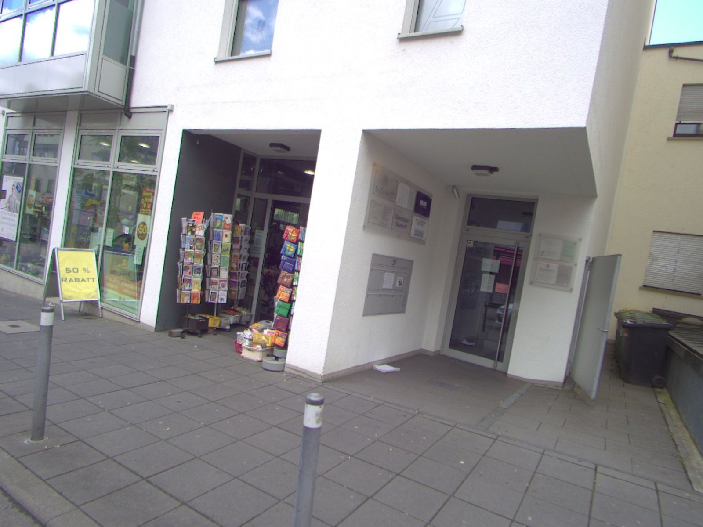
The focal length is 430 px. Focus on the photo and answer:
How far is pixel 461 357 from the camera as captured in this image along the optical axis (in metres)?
7.67

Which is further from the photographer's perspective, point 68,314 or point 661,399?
point 68,314

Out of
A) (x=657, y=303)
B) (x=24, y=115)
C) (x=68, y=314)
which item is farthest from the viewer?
(x=657, y=303)

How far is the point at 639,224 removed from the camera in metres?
12.1

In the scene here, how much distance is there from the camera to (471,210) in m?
7.84

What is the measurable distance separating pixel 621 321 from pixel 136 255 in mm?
8402

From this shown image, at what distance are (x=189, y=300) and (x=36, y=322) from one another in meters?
2.44

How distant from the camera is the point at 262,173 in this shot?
8171mm

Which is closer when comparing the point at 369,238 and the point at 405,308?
the point at 369,238

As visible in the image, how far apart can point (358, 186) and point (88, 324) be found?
16.6 feet

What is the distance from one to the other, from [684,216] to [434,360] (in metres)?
9.14

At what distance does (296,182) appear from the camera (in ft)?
30.1

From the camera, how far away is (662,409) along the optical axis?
571 centimetres

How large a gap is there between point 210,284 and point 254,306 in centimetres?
104

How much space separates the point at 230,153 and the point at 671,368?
8.22m

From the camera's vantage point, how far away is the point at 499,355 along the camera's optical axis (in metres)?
8.87

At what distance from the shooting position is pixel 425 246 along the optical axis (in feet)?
23.3

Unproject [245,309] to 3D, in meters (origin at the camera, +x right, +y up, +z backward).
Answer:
(-1.95, -0.82, -7.97)

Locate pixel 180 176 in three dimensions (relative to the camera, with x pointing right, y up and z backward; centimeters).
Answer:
(-266, 130, -679)

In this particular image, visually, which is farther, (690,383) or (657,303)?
(657,303)

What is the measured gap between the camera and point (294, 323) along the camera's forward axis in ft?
17.7

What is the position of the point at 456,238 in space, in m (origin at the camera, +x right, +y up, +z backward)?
(1.85, 0.43, -7.67)

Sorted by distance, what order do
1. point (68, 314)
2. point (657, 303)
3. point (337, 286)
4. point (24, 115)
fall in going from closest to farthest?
point (337, 286) < point (68, 314) < point (24, 115) < point (657, 303)
